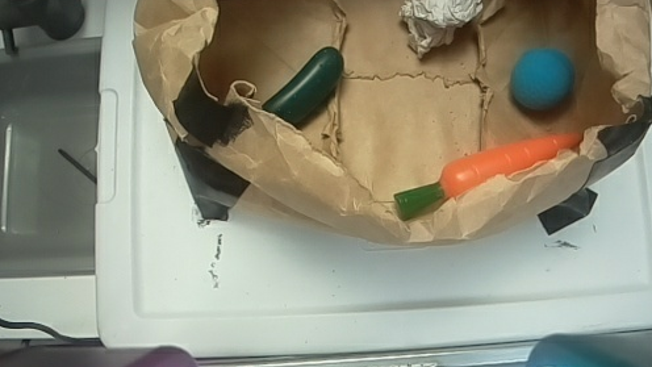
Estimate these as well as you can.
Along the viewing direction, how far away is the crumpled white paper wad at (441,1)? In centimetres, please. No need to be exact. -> 26
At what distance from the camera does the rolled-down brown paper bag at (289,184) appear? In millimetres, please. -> 180
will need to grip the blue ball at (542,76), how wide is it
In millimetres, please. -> 38
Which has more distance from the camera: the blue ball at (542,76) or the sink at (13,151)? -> sink
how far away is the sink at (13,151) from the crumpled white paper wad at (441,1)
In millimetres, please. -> 364
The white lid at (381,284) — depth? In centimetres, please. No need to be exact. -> 29
